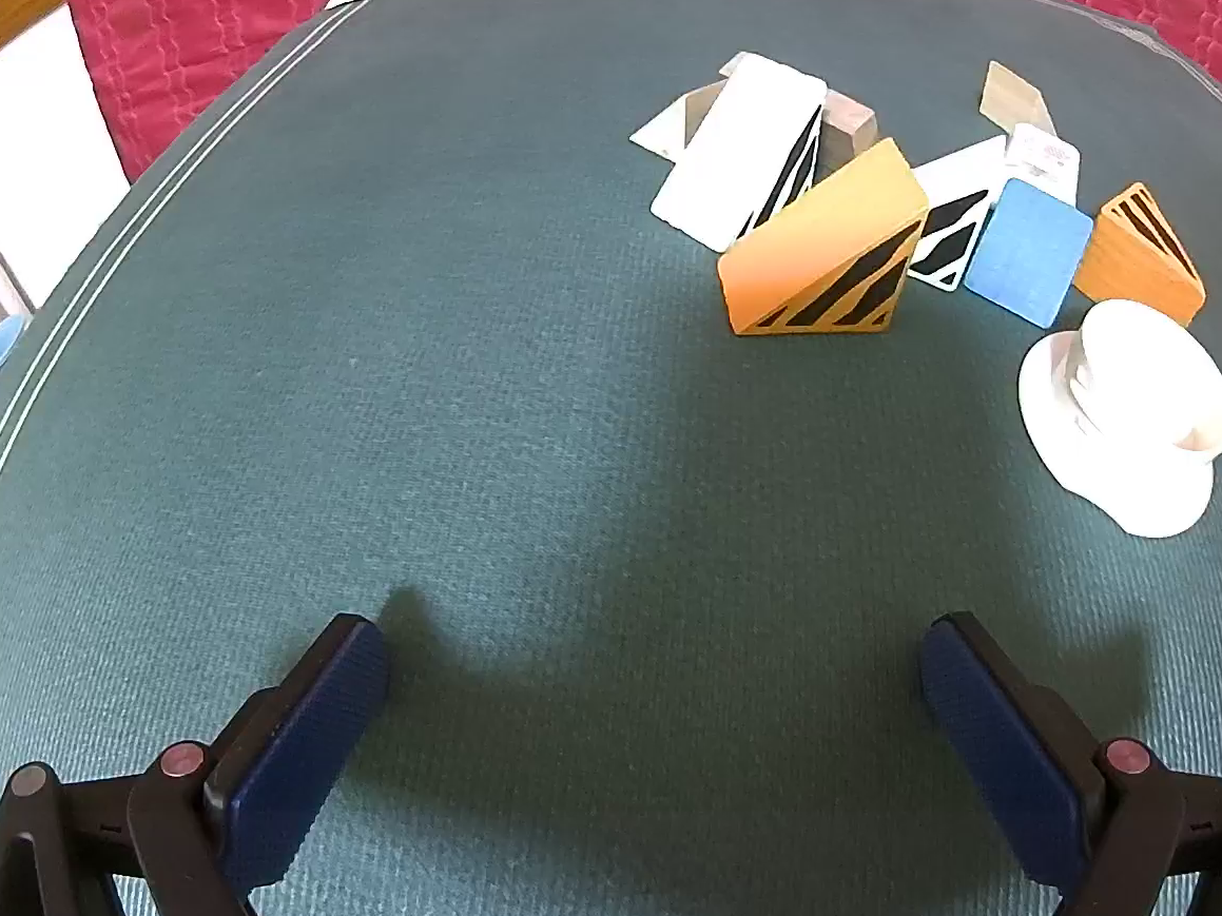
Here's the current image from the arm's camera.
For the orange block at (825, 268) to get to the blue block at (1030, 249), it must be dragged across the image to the right.
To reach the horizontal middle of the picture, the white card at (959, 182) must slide left.
